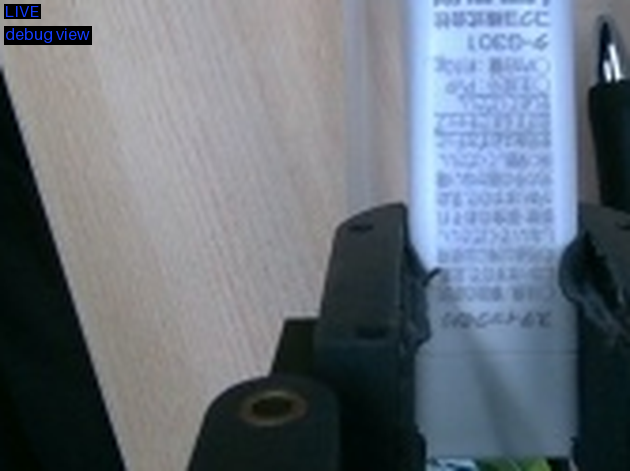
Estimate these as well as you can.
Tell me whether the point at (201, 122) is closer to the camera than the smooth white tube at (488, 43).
no
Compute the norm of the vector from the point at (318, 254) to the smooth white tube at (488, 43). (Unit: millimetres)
101 mm
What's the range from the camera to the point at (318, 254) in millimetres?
187 mm
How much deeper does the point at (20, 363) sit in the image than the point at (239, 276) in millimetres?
39 mm
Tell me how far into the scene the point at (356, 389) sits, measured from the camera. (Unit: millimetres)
74 mm
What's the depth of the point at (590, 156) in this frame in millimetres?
176 mm
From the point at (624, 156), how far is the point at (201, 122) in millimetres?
96 mm
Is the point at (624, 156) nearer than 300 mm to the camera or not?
yes
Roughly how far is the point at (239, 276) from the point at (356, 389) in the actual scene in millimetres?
117 mm
